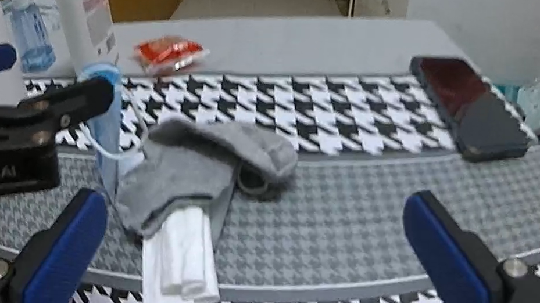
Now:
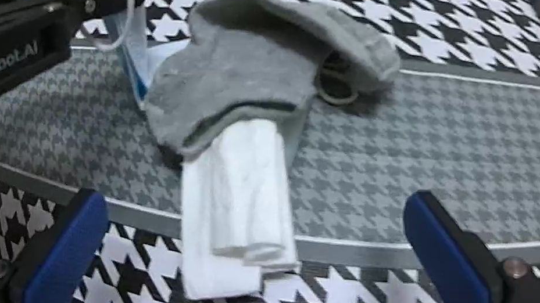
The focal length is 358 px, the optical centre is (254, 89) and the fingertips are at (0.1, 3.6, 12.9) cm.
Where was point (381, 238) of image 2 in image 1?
[288, 283]
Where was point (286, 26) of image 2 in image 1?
[209, 143]
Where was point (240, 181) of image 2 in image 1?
[177, 245]
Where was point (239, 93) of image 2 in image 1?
[176, 190]
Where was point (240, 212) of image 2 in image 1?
[177, 264]
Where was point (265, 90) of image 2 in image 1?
[197, 189]
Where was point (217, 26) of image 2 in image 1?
[161, 146]
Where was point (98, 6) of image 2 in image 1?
[71, 120]
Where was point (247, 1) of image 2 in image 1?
[181, 127]
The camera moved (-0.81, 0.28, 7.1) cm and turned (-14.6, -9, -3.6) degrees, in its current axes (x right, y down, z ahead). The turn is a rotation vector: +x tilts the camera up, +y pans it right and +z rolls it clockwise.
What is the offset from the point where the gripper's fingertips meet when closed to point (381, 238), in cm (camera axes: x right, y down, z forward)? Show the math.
In image 1: (288, 283)
Lens distortion: too large to triangulate
Estimated depth: about 13.4 cm
Right of the camera: about 5.3 cm
Down from the camera: about 6.2 cm
From the fingertips = (right, down, depth) - fingertips = (5.3, 6.2, 13.4) - (0.1, 3.6, 12.9) = (5.2, 2.6, 0.5) cm
Between the fingers? no
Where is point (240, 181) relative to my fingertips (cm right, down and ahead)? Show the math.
In image 1: (177, 245)
Lens distortion: too large to triangulate
Estimated depth: about 12.9 cm
Right of the camera = (x - centre x) * depth / focal length = (240 - 254) * 12.9 / 358 = -0.5 cm
Down from the camera = (y - centre y) * depth / focal length = (181 - 89) * 12.9 / 358 = 3.3 cm
From the fingertips = (right, down, depth) - fingertips = (-0.5, 3.3, 12.9) - (0.1, 3.6, 12.9) = (-0.6, -0.3, 0.0) cm
Between the fingers? yes
